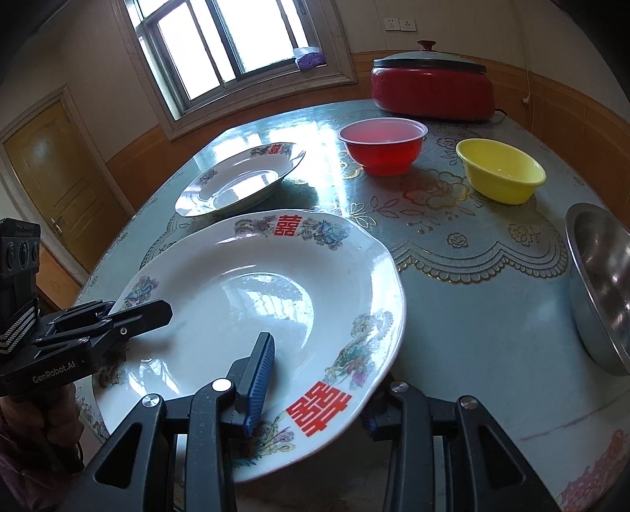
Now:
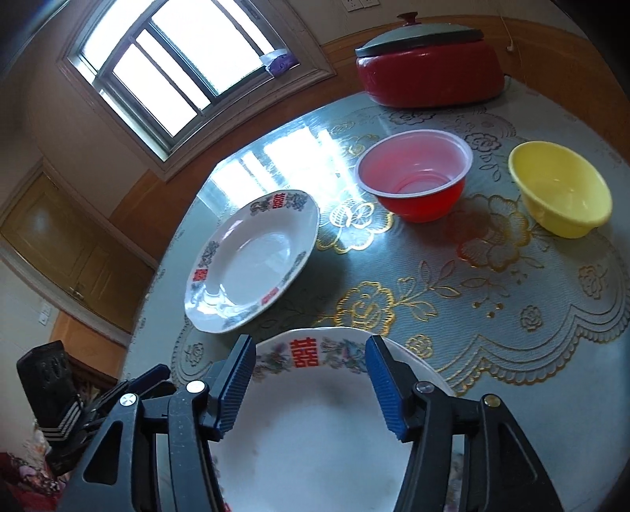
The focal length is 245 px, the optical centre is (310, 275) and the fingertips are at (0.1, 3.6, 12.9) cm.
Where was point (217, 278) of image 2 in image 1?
[209, 194]
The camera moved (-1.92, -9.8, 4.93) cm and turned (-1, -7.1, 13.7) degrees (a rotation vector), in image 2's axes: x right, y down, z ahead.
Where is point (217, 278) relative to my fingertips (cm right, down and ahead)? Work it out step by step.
Match in image 1: (209, 194)
Lens distortion: too large to triangulate
Depth by eye ~ 31.6 cm
Right of the camera ~ -12.6 cm
Down from the camera ~ 0.4 cm
From the fingertips = (right, down, depth) - fingertips = (-12.6, 0.4, 31.6) - (0.1, 3.6, 12.9) = (-12.7, -3.2, 18.7) cm
Between the fingers? no
